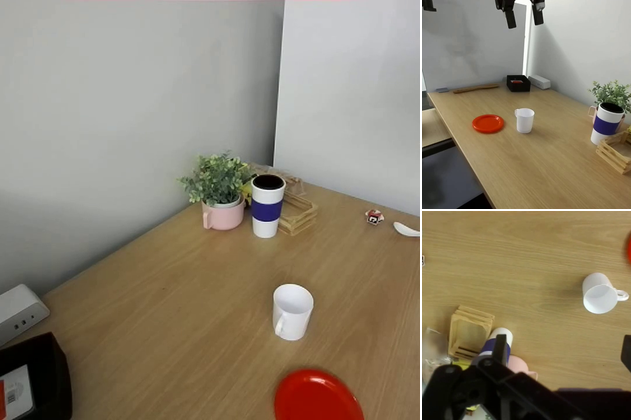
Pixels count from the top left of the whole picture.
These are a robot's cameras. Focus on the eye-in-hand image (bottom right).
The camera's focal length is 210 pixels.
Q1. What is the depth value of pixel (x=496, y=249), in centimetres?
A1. 53.8 centimetres

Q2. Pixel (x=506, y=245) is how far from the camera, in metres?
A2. 0.529 metres

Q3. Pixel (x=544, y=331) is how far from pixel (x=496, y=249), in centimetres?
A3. 27.6 centimetres

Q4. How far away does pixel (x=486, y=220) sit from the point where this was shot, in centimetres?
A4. 50.6 centimetres

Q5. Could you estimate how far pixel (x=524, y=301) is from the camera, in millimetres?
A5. 604 millimetres

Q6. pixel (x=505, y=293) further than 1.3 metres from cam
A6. nope

